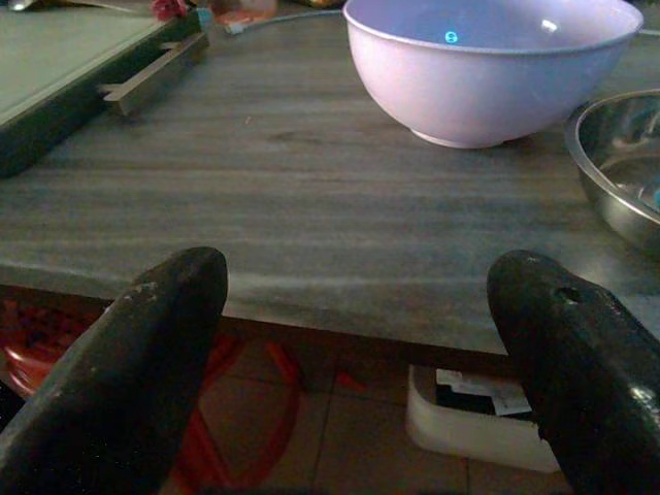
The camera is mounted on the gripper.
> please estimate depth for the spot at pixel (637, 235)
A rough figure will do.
about 6 inches
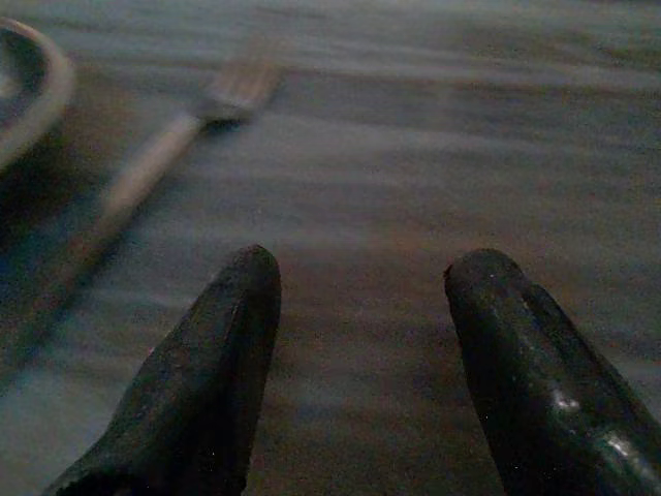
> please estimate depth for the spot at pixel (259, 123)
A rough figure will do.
about 6 inches
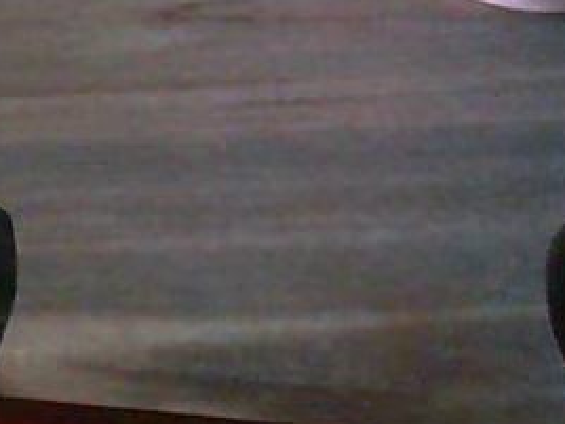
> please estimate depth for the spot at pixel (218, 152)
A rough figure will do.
about 7 inches
